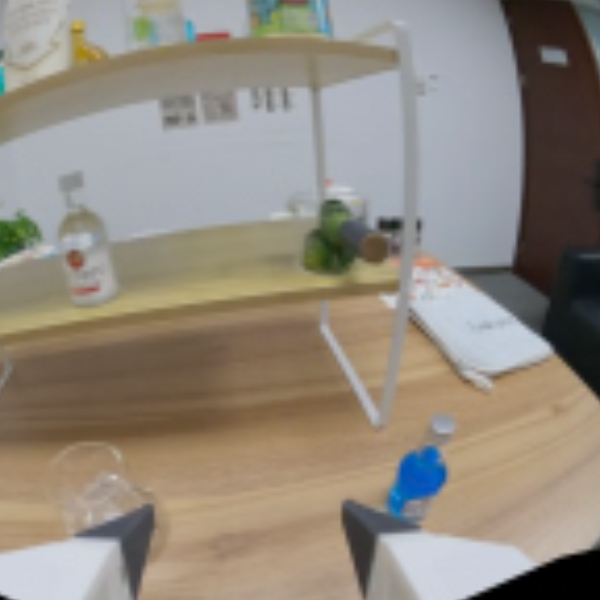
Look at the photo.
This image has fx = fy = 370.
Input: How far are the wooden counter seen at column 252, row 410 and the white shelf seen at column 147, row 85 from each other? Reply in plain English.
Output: The direct distance between the wooden counter seen at column 252, row 410 and the white shelf seen at column 147, row 85 works out to 327 mm.
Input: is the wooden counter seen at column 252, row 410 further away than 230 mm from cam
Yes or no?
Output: yes
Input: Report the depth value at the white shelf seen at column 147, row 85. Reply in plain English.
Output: Along the camera's viewing axis, the white shelf seen at column 147, row 85 is 236 mm out.
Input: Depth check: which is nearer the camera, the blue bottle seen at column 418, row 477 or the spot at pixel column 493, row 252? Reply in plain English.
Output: In the comparison between the blue bottle seen at column 418, row 477 and the spot at pixel column 493, row 252, the closer to the camera is the blue bottle seen at column 418, row 477.
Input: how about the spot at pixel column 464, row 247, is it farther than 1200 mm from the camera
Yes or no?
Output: yes
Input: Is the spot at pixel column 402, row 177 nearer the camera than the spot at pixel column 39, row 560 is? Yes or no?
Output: no
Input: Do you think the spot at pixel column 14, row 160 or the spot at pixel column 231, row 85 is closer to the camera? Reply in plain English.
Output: Depth-wise, of the spot at pixel column 14, row 160 and the spot at pixel column 231, row 85, the nearer is the spot at pixel column 231, row 85.
